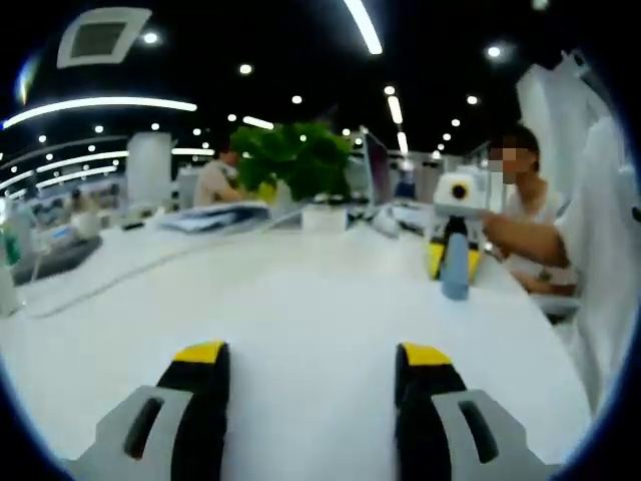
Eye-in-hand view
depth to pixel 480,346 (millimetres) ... 111
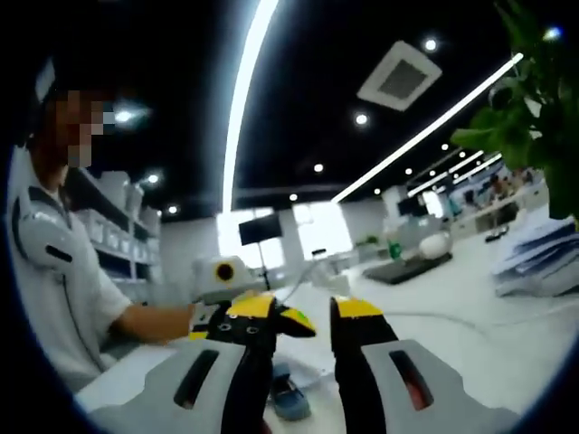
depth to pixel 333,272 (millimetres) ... 647
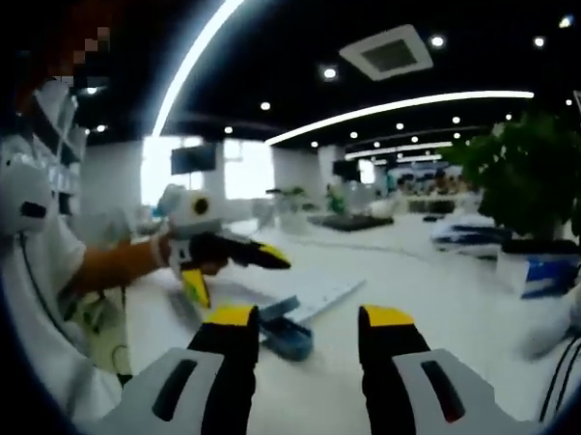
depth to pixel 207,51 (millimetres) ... 1877
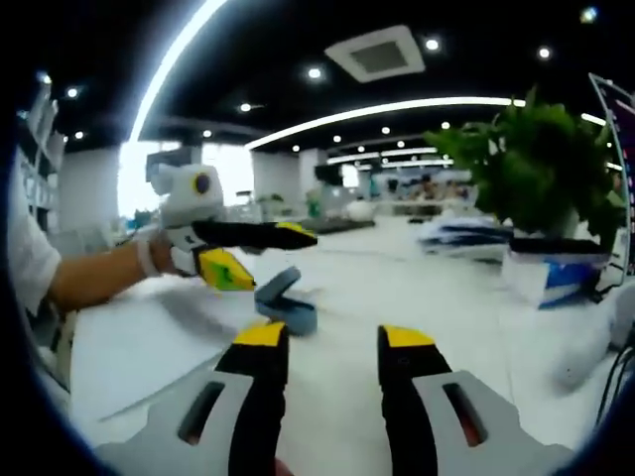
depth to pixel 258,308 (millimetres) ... 181
